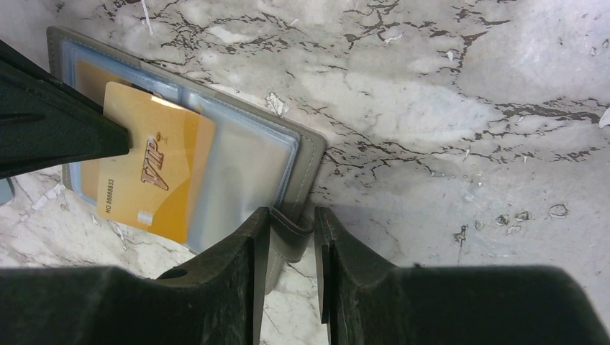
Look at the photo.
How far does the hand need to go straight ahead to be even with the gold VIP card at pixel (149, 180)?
Looks like 2.5 centimeters.

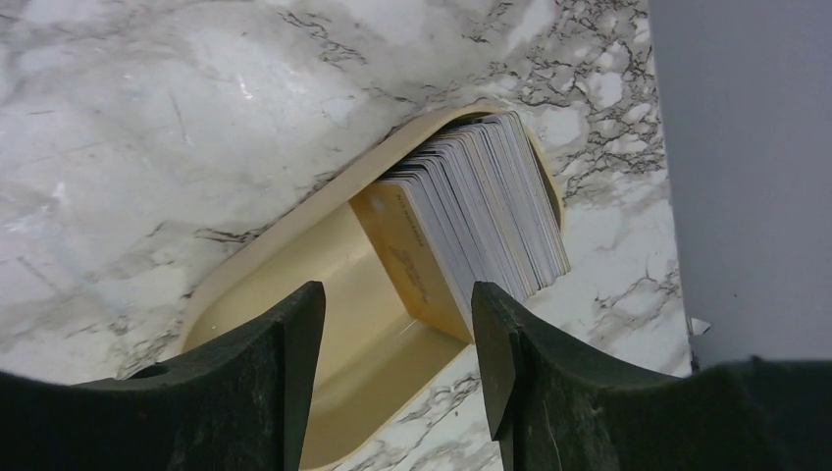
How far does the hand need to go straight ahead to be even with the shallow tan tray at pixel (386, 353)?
Looks like 2.0 centimeters.

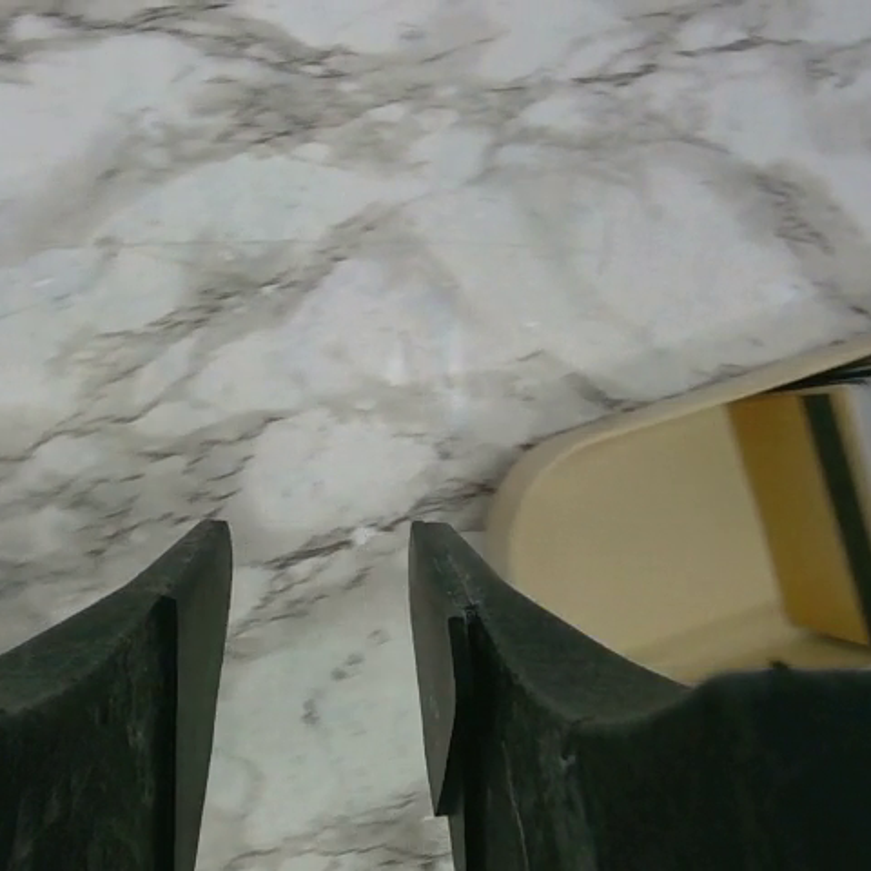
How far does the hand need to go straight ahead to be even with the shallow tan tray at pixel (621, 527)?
Looks like 7.6 centimeters.

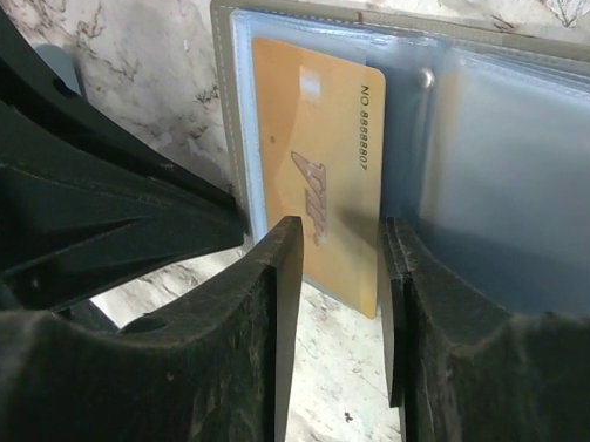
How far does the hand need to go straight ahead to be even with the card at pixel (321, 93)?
Looks like 2.7 centimeters.

